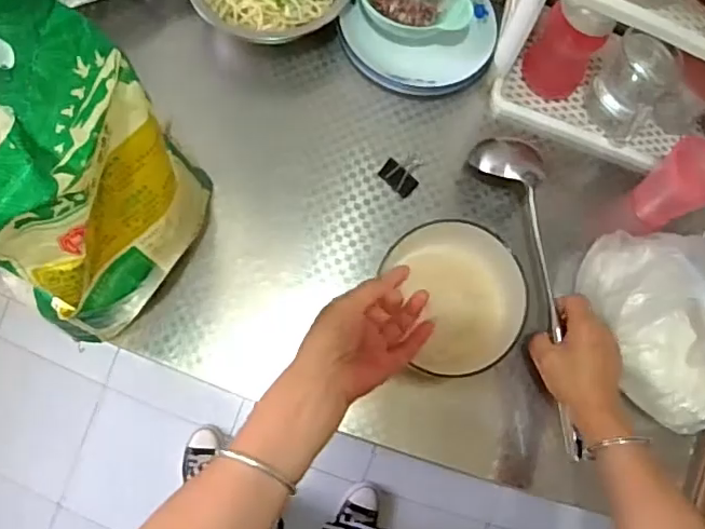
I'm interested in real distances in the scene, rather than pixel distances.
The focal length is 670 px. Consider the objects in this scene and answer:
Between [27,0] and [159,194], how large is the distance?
7.80 inches

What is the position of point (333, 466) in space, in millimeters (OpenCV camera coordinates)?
(-34, 432, 1377)

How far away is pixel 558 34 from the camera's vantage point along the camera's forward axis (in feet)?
2.166

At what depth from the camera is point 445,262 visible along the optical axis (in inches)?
26.04

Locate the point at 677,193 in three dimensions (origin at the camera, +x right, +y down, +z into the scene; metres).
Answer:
(0.354, -0.071, 0.655)

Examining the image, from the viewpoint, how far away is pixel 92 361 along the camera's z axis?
1.387 m

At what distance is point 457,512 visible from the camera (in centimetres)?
135.9

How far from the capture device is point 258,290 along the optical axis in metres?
1.237

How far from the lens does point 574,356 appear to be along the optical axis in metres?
0.585

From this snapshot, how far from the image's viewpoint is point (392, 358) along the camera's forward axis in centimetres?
53.9

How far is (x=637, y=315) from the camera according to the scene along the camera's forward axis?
598mm

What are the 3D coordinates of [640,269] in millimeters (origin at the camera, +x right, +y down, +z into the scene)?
(288, 8, 617)

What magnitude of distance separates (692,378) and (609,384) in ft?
0.368

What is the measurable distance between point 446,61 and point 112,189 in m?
0.419

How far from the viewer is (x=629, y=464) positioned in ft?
1.595
